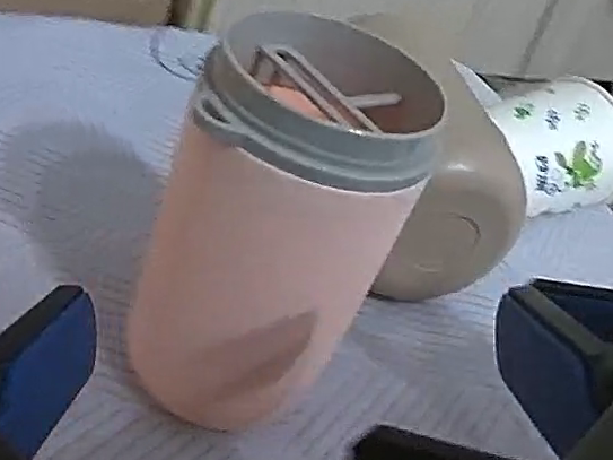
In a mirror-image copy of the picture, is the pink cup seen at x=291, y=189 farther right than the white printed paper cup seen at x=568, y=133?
yes
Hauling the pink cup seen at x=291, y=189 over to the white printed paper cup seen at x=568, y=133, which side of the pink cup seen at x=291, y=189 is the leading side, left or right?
right
